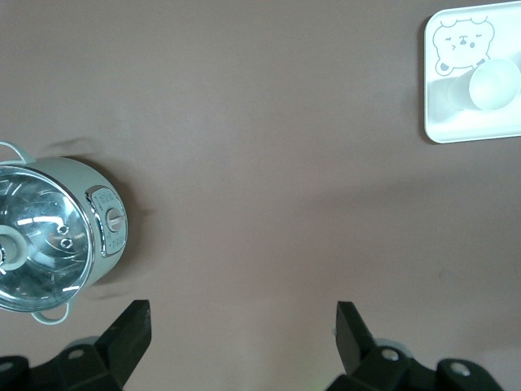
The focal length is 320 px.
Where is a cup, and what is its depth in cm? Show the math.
Position in the image: (491, 85)
Edge pixels: (475, 68), (497, 108)
Apparent size = √((497 - 475)² + (108 - 68)²) = 46 px
True size ≈ 7.1 cm
Depth = focal length · true size / apparent size = 320 · 7.1 / 46 = 49.4 cm
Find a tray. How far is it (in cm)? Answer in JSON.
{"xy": [467, 37], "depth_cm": 53.9}
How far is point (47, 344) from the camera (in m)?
0.678
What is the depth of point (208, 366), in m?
0.677
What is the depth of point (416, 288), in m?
0.629
